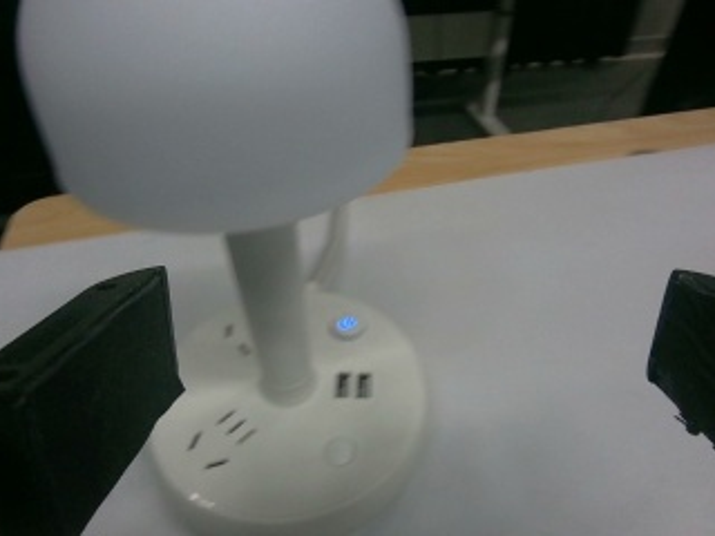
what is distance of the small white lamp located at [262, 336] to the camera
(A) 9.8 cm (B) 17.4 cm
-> (B) 17.4 cm
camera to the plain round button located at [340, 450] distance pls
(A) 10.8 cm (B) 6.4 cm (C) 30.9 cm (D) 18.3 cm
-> (D) 18.3 cm
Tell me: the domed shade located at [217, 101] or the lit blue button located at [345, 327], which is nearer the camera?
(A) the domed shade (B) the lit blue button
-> (A) the domed shade
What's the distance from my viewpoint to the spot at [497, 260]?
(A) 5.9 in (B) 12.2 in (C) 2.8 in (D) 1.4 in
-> (B) 12.2 in
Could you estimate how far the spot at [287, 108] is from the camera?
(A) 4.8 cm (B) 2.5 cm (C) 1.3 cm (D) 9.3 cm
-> (D) 9.3 cm
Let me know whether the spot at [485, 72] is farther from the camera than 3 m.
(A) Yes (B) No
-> (B) No
